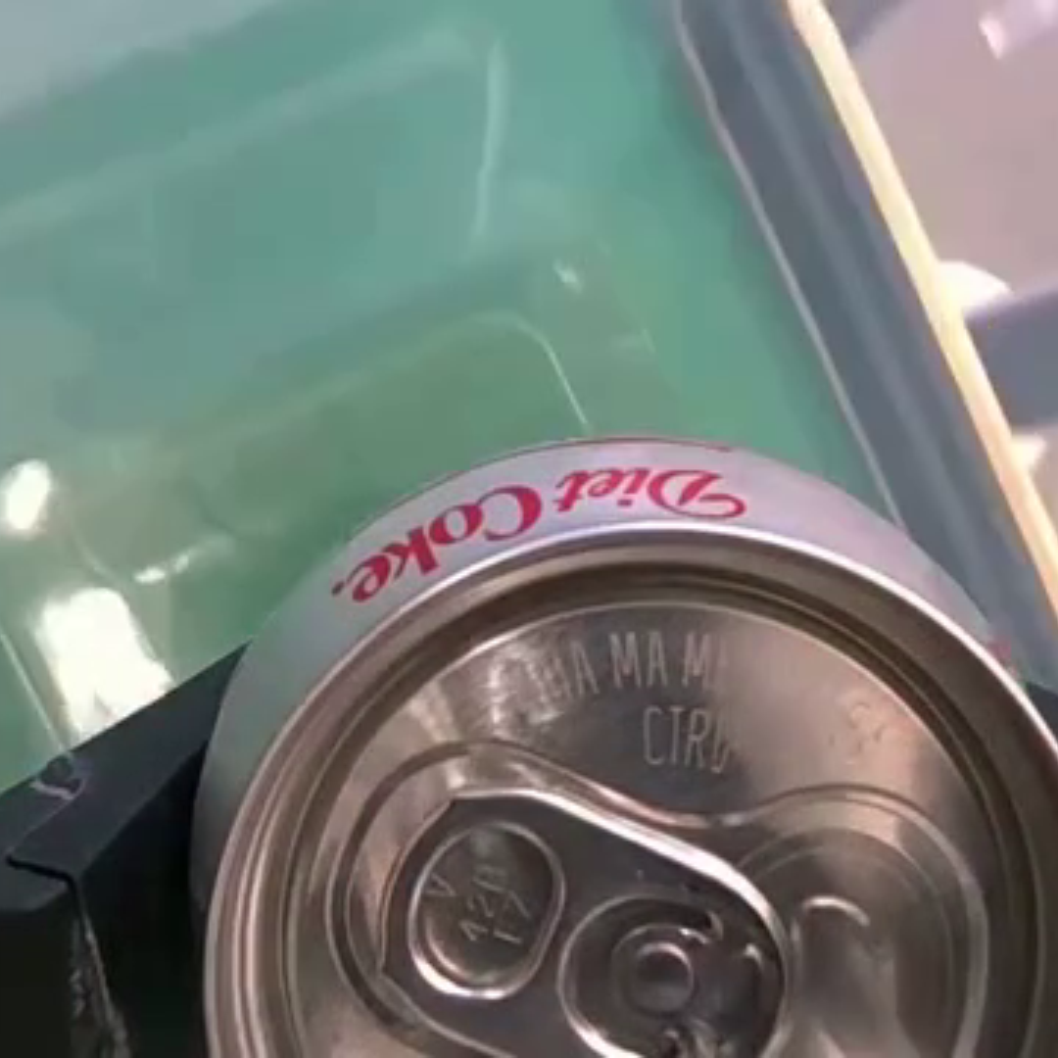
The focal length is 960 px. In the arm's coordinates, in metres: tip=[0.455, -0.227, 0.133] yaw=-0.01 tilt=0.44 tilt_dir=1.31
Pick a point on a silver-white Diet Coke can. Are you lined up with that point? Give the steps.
Silver-white Diet Coke can: pixel (650, 824)
Going straight down, the gripper lands at: (606, 690)
Error right in the image ≈ -0.007 m (measured parallel to the ground, though from here the point appears right of the landing spot)
Error up in the image ≈ -0.003 m
Image right, in the arm's axes = (cos(yaw), sin(yaw)) = (cos(-0.01), sin(-0.01)) = (1.000, -0.010)
Image up, in the arm's axes = (-sin(yaw), cos(yaw)) = (0.010, 1.000)
Move = error right · image right + error up · image up = -0.007 · (1.000, -0.010) + (-0.003) · (0.010, 1.000) = (-0.007, -0.003) m
Target = tip + move = (0.455, -0.227) + (-0.007, -0.003) = (0.448, -0.230) m
Distance to move = √((-0.007)² + (-0.003)²) = 0.008 m
Lined up (within 0.02 m)? 0.008 < 0.02, so yes
